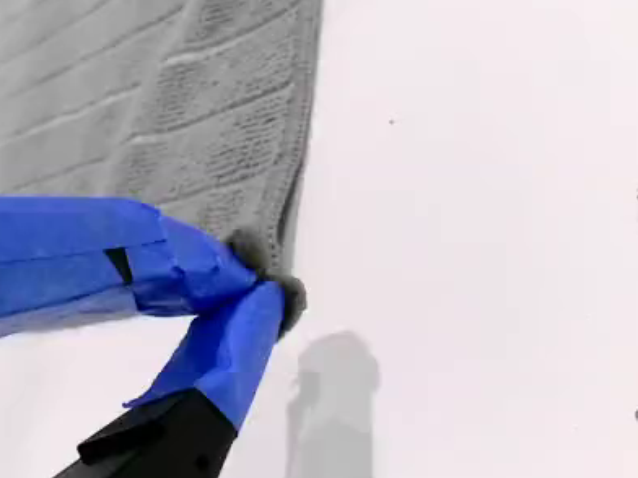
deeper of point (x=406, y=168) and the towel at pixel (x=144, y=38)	the towel at pixel (x=144, y=38)
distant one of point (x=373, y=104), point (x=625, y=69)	point (x=373, y=104)
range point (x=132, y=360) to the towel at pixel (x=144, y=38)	124mm
